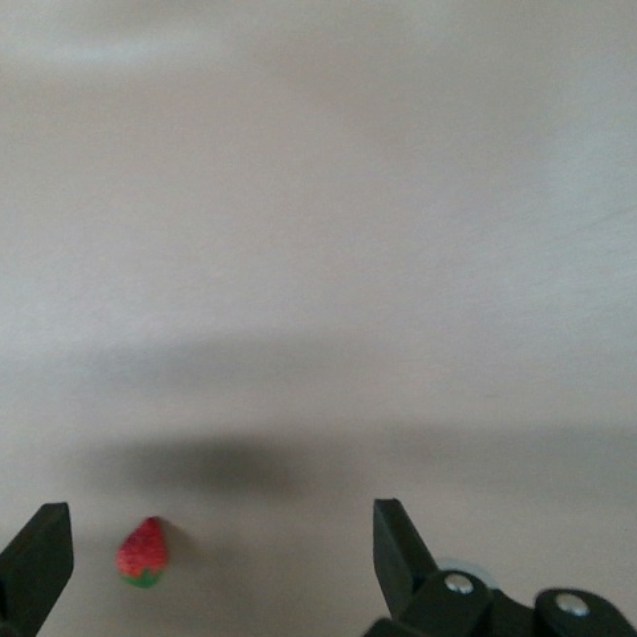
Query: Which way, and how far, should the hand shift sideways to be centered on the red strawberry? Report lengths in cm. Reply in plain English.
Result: 5.9 centimeters to the left to line up with the red strawberry.
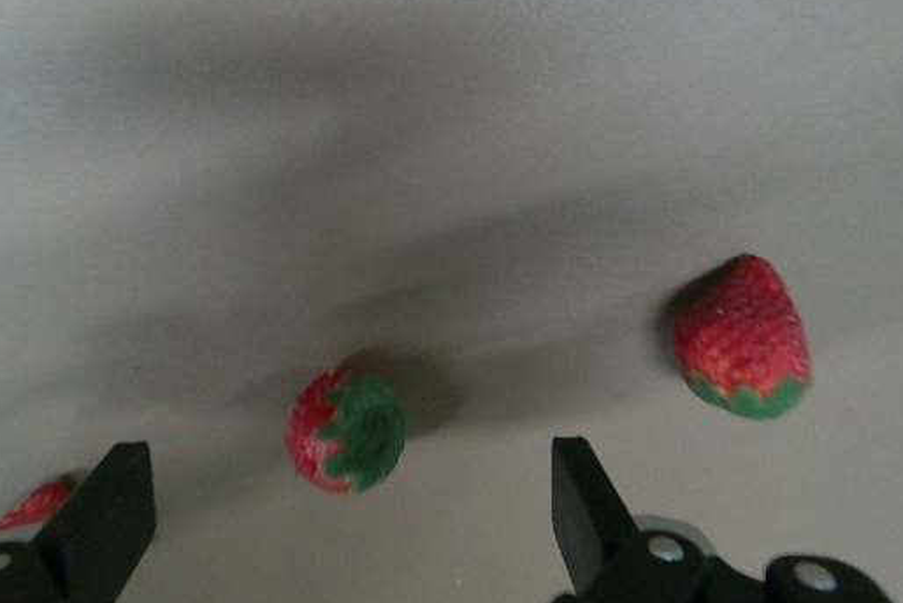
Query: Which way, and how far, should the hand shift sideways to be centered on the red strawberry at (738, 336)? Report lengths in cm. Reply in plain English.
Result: 9.2 centimeters to the right to line up with the red strawberry at (738, 336).
